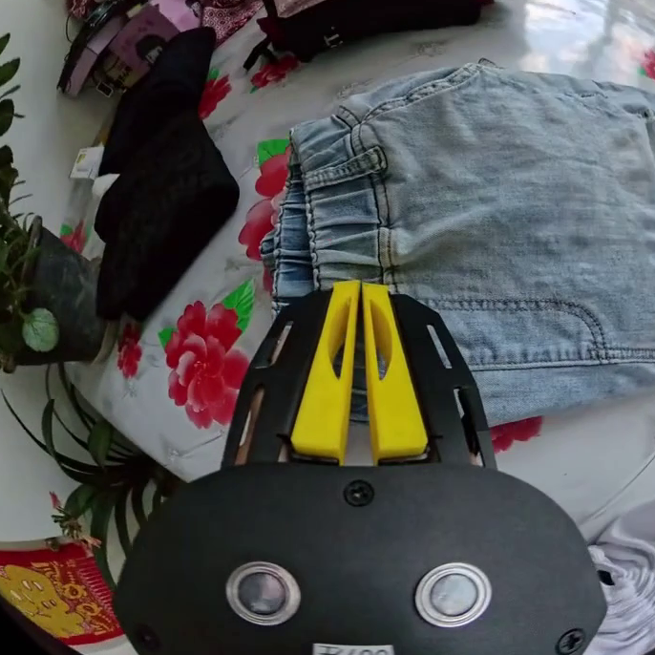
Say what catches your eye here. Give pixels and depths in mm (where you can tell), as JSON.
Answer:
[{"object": "flowery bed cover", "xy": [573, 477]}, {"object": "blue jeans", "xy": [562, 219]}, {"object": "black garment", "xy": [160, 182], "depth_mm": 274}]

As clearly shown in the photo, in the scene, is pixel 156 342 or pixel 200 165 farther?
pixel 156 342

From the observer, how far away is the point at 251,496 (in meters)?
0.053

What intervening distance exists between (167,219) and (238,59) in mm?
374

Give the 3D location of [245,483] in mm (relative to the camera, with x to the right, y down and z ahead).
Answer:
(-19, 36, 55)

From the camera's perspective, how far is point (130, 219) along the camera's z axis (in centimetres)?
29.7

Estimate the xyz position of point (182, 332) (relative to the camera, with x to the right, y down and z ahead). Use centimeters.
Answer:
(-17.2, 1.1, 29.8)

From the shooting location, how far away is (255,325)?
0.253 metres

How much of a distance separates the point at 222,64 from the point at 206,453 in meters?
0.650

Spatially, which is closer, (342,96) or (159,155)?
(342,96)

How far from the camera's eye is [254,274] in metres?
0.258

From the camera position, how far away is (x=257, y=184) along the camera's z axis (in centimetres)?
26.3

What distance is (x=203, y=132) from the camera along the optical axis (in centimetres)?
26.6

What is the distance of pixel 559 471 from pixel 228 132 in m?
0.511

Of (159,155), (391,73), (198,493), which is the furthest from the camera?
(159,155)

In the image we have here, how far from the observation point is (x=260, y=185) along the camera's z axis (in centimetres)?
26.1

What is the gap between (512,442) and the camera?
0.155 metres

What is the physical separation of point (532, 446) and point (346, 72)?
0.429 meters
